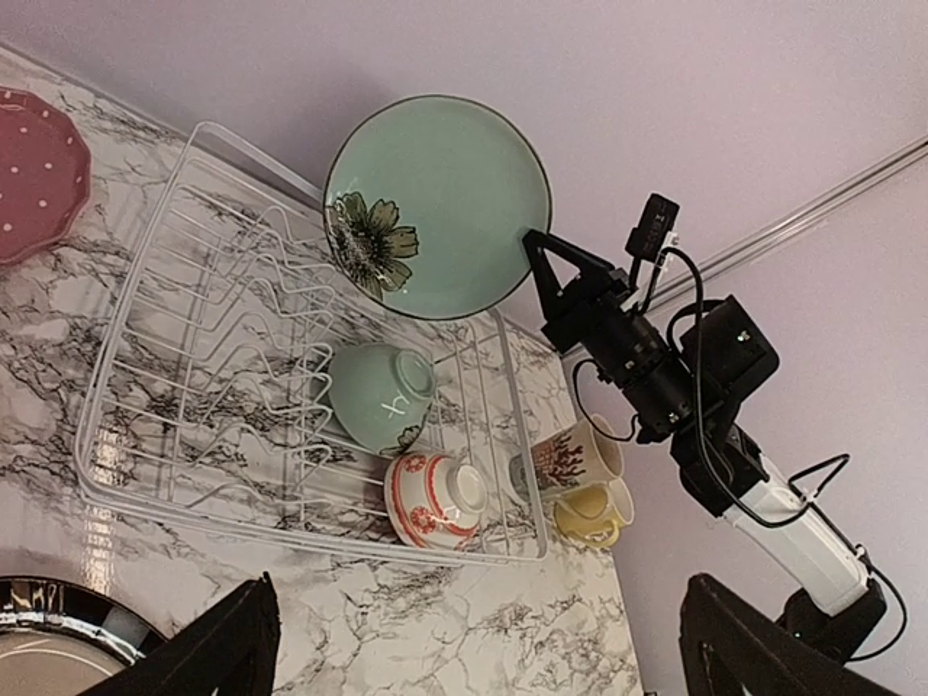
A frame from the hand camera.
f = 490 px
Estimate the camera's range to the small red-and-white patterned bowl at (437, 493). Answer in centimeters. 42.6 cm.
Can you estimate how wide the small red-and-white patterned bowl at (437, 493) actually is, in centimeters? 9.4 cm.
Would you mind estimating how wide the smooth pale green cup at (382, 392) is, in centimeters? 9.4 cm.
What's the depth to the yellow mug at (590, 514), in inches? 24.0 in.
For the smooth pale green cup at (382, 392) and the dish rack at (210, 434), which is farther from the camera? The smooth pale green cup.
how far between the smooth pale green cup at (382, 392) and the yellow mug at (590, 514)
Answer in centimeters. 34.2 cm.
